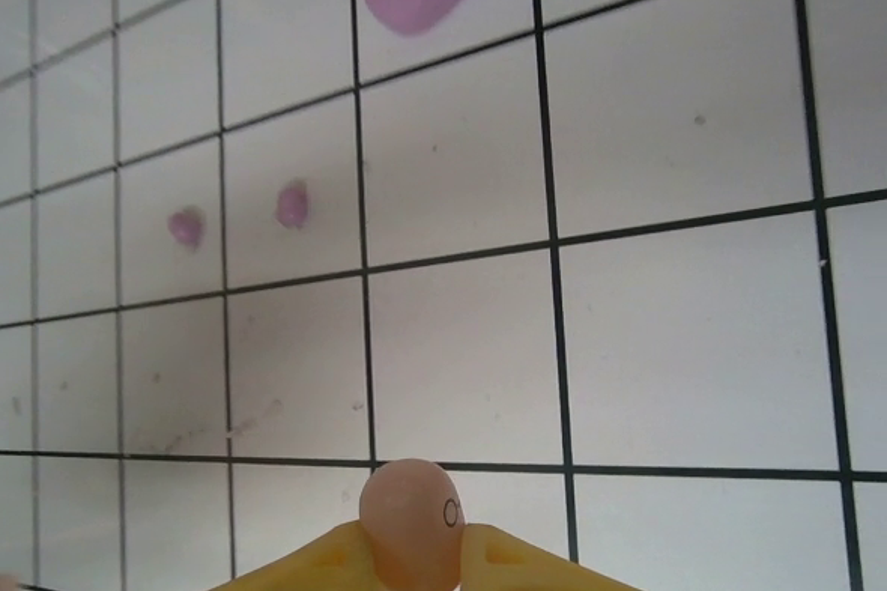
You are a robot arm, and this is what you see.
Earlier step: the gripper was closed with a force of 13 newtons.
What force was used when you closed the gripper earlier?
13 newtons
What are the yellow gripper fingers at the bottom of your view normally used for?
They are used for grasping and holding objects.
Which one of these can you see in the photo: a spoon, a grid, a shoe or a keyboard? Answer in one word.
Grid
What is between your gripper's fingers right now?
A small, rounded pinkish object
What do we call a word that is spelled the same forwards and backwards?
A word that reads the same in both directions is called a palindrome.
How do I reposition the tool tip sideways and up or down so it's aimed at the spot near (411, 527)?
0.001 meters to the left, 0.012 meters up.
